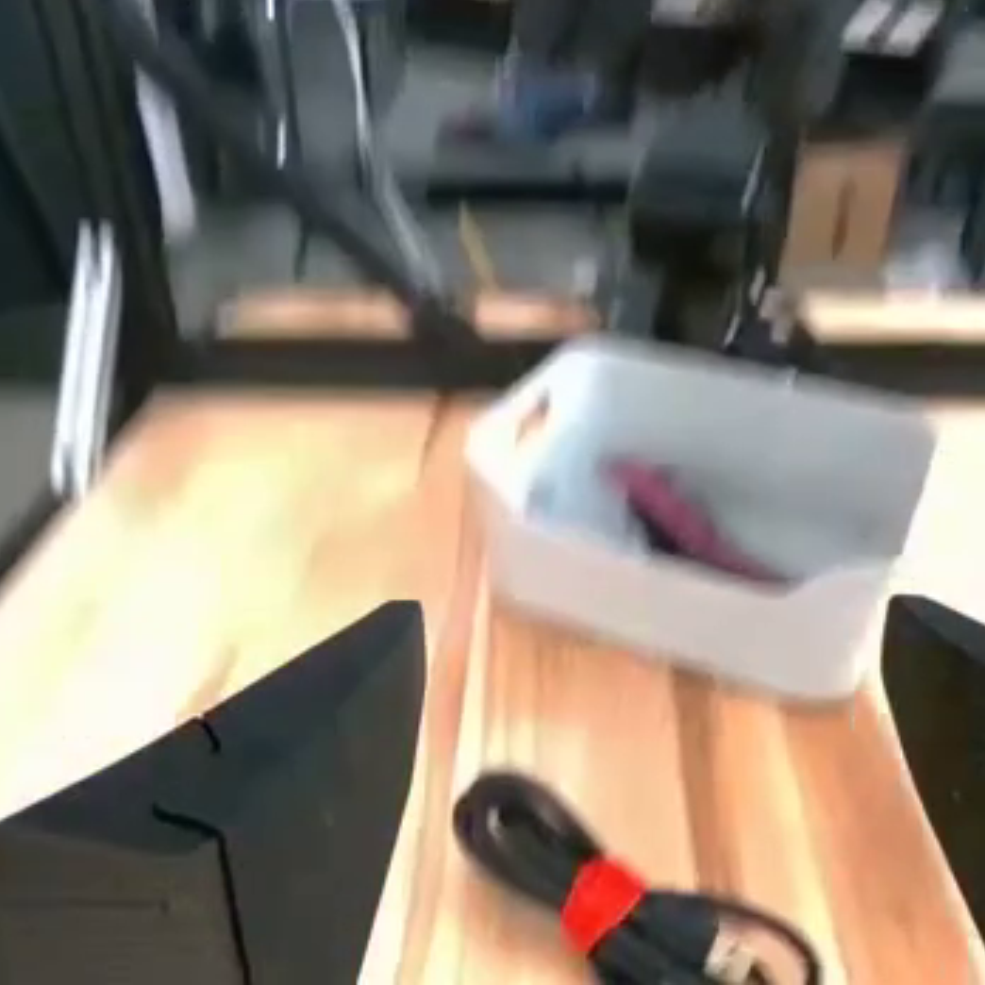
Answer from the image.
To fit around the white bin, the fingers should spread 0.22 metres.
